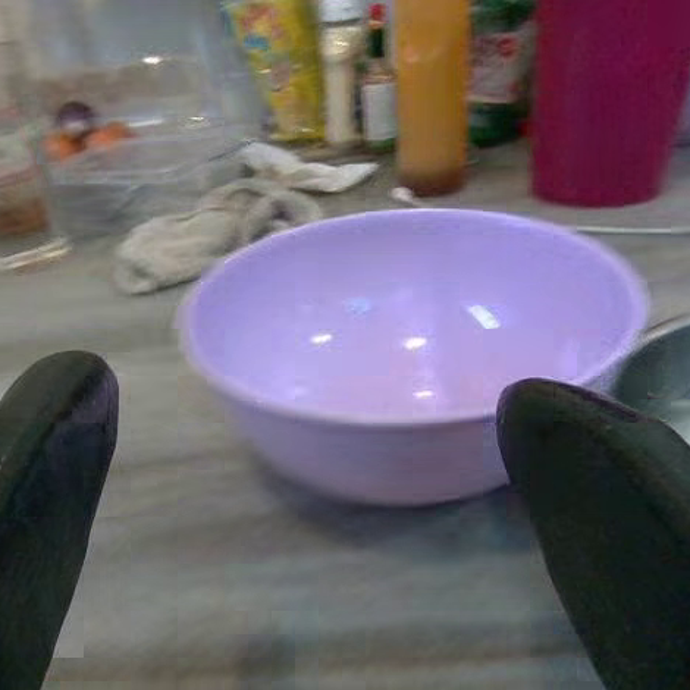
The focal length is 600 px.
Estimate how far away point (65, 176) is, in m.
0.46
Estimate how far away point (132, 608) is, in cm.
17.6
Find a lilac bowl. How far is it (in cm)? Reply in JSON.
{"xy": [410, 345], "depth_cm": 24.2}
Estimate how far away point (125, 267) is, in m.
0.38
